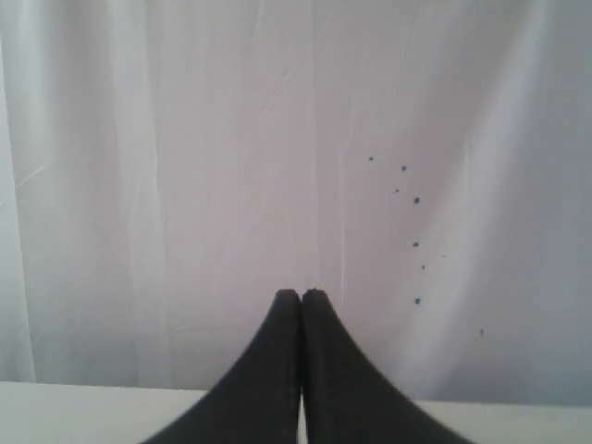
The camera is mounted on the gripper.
**How far is the spot at pixel (176, 279) away from the curtain at (412, 222)? Spell it out.**
thirty-eight centimetres

**Which lies at the greater depth: the spot at pixel (380, 395) or the curtain at (412, 222)?**
the curtain at (412, 222)

**The spot at pixel (555, 262) — depth? Spell it out.**
sixty-nine centimetres

**how far is it the spot at pixel (555, 262) to the spot at pixel (380, 395)
Spell it out.**
seventy-three centimetres

**In this picture, how far from the camera is the spot at pixel (326, 94)? Spell it out.**
sixty-four centimetres

**Checking: how far is the spot at pixel (16, 179) from my camera right now? Spell it out.**
sixty-nine centimetres

